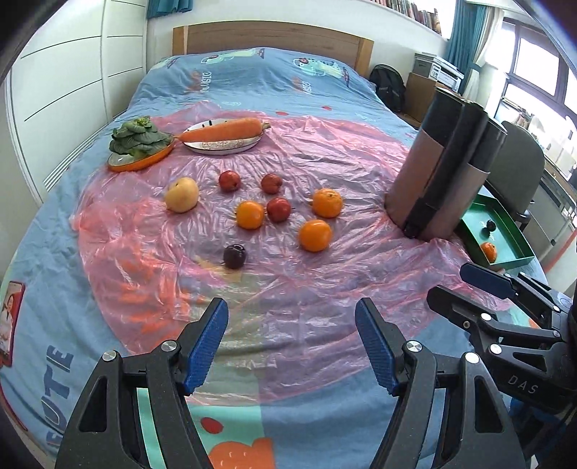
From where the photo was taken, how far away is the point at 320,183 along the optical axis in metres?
0.35

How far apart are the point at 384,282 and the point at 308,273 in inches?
3.69

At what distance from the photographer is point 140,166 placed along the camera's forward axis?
35.1 centimetres

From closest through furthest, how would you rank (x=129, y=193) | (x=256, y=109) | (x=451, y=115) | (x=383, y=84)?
(x=451, y=115)
(x=129, y=193)
(x=256, y=109)
(x=383, y=84)

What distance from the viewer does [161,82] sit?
0.77 meters

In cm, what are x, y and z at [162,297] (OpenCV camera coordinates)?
(-13.4, 5.7, 20.2)

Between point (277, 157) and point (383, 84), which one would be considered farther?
point (383, 84)

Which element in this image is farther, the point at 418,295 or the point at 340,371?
the point at 418,295

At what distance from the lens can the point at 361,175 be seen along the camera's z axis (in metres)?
0.38

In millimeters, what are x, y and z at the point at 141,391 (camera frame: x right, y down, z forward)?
(-136, 136, 135)

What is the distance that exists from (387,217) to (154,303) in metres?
0.36

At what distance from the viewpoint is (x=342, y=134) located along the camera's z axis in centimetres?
53.8

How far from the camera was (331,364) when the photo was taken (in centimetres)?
18.3

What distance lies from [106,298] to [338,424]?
0.893 feet

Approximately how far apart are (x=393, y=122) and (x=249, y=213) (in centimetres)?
93.9

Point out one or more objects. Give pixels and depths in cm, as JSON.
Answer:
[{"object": "carrot", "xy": [224, 131], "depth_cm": 41.5}, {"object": "pink plastic sheet", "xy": [325, 273], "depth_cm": 25.0}, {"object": "dark plum", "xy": [234, 257], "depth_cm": 23.9}]

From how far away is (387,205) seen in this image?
1.192ft

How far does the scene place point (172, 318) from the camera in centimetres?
19.1
